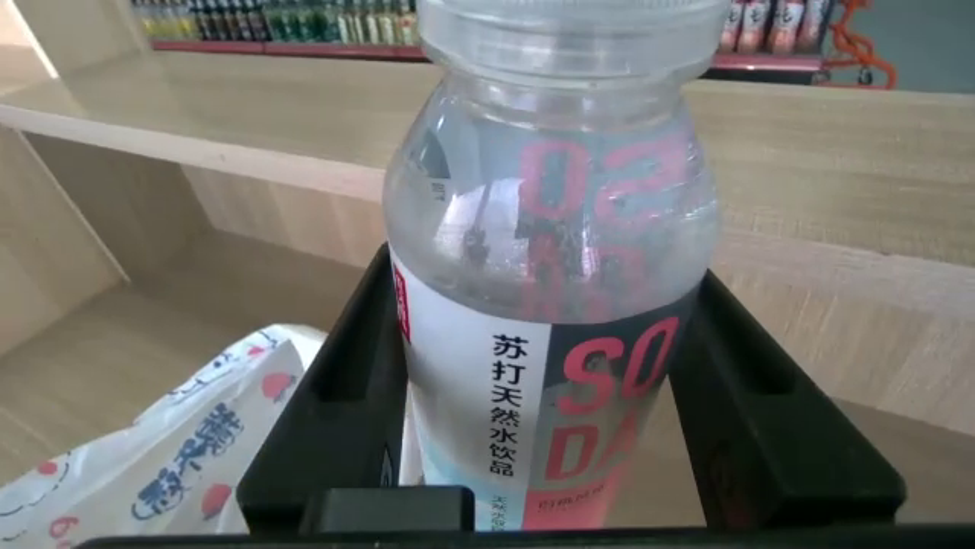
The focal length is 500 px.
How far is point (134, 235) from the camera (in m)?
0.68
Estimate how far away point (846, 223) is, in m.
0.22
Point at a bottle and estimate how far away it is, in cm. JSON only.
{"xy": [550, 203], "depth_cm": 7.2}
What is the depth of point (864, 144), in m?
0.27
